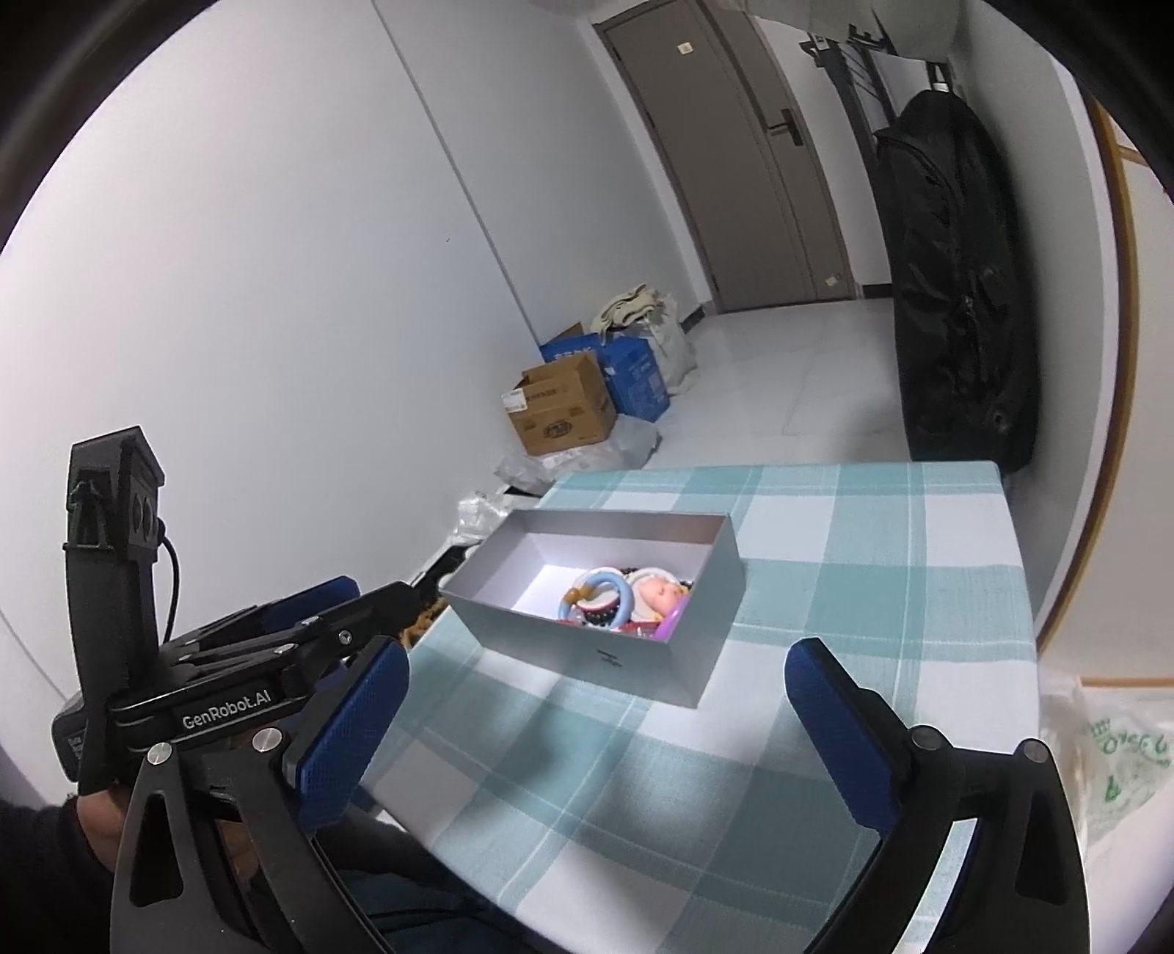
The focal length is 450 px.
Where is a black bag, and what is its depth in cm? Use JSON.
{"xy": [968, 362], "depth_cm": 31.2}
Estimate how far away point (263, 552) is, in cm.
82.3
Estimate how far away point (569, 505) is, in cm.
45.8
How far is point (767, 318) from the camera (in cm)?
210.8
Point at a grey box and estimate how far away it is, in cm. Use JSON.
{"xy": [515, 577], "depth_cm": 36.1}
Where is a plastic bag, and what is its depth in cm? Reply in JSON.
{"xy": [633, 439], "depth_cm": 130.3}
